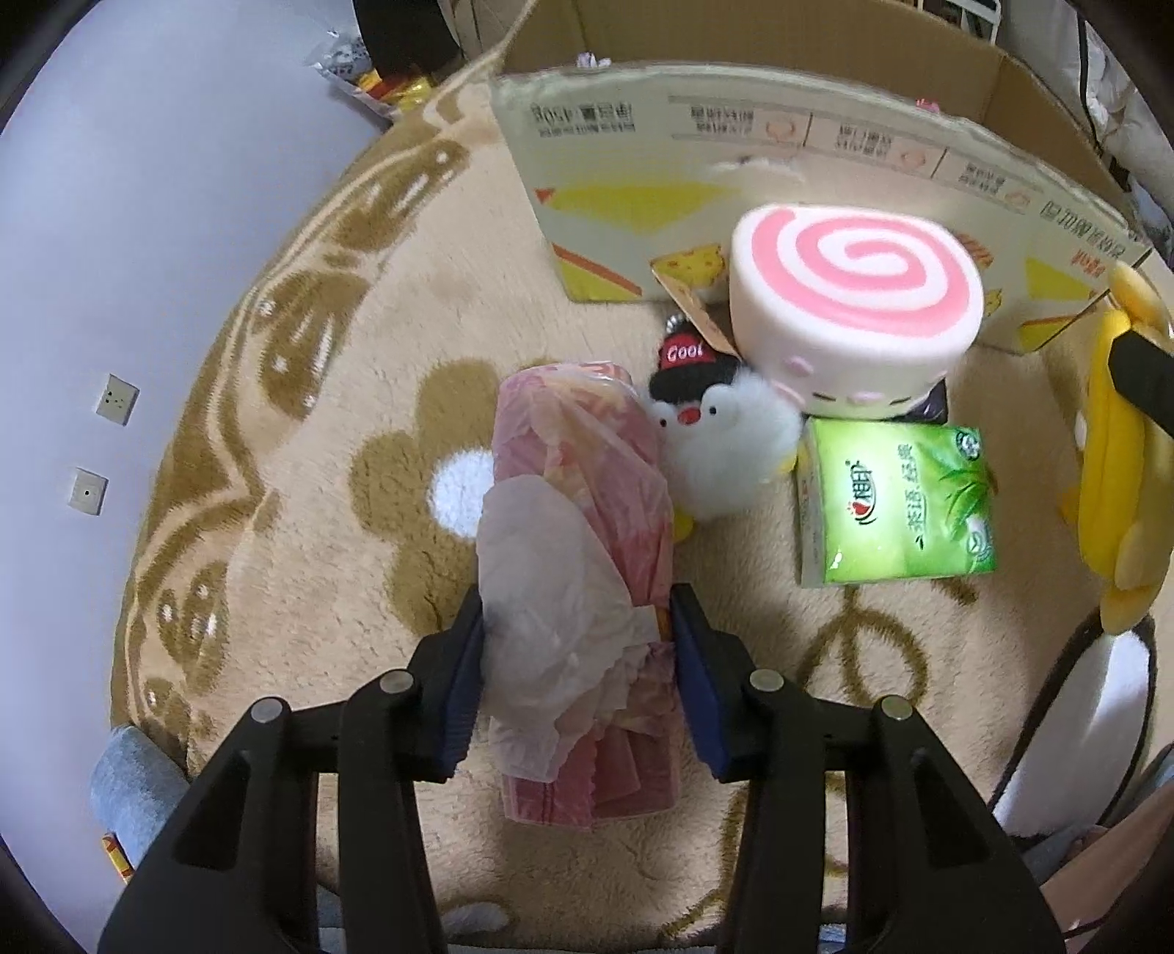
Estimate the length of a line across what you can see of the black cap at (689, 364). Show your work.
Real size: about 2.4 cm
Edge pixels: (661, 400), (707, 342)
Apparent size = sqrt((707 - 661)^2 + (400 - 342)^2) = 74 px
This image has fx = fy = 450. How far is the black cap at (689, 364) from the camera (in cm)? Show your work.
Distance = focal length * real size / apparent size = 450 * 2.4 / 74 = 14.6 cm
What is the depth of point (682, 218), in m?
0.123
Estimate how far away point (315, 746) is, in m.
0.060
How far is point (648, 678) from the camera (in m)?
0.098
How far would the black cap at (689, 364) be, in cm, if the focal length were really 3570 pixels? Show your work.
Distance = focal length * real size / apparent size = 3570 * 2.4 / 74 = 115.8 cm
